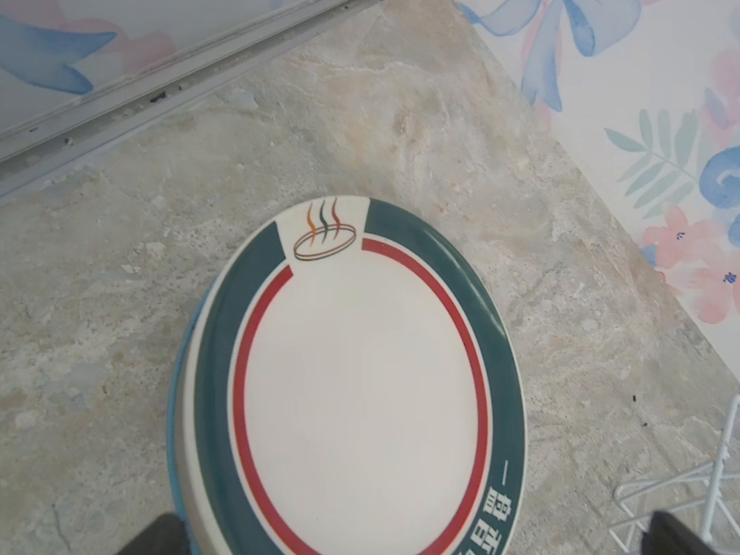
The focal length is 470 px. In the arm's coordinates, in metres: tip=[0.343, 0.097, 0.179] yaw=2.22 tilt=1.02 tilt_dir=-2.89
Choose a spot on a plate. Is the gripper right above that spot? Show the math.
Plate: pixel (346, 413)
Going straight down, the gripper lands at: (249, 524)
Gap right in the image ≈ 0.049 m
Gap up in the image ≈ 0.046 m
Image right, in the arm's axes = (cos(yaw), sin(yaw)) = (cos(2.22), sin(2.22)) = (-0.605, 0.797)
Image up, in the arm's axes = (-sin(yaw), cos(yaw)) = (-0.797, -0.605)
Move = gap right × image right + gap up × image up = 0.049 × (-0.605, 0.797) + 0.046 × (-0.797, -0.605) = (-0.066, 0.011) m
Target = tip + move = (0.343, 0.097) + (-0.066, 0.011) = (0.277, 0.108) m
Distance to move = √((-0.066)² + 0.011²) = 0.067 m
Lined up (within 0.02 m)? 0.067 ≥ 0.02, so no
